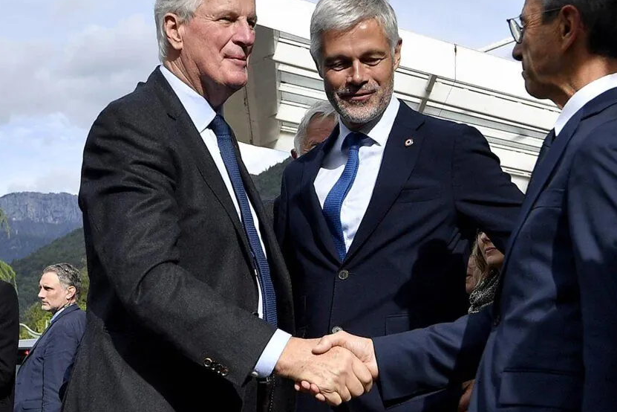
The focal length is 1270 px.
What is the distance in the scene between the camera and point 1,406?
646 centimetres

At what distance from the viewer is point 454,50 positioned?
13821mm

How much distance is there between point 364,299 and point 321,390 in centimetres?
38

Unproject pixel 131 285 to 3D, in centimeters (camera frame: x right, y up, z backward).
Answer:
(-47, -21, -335)

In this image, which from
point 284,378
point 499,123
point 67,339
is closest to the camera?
point 284,378

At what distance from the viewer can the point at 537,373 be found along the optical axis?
2.77 metres

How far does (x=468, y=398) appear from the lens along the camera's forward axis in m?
3.71

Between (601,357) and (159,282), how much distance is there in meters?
1.24

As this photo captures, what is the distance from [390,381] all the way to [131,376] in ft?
2.37

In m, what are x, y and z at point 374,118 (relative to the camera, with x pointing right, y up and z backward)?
(0.21, 0.28, -4.02)

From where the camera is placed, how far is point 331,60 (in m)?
4.04

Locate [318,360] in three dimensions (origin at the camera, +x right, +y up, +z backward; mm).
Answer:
(29, -426, -3517)

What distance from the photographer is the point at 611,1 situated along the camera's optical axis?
9.76 feet

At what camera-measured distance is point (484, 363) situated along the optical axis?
9.67ft

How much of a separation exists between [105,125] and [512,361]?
4.54 ft

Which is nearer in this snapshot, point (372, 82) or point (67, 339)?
point (372, 82)

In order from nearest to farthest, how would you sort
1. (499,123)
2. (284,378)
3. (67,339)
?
(284,378) < (67,339) < (499,123)

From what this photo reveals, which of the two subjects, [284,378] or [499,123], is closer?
[284,378]

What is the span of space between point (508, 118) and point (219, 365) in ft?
40.8

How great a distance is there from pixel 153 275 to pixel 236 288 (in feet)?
1.06

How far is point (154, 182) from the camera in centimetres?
346

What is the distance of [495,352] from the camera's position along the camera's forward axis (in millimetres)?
2899

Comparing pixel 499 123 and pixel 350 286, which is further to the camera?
pixel 499 123
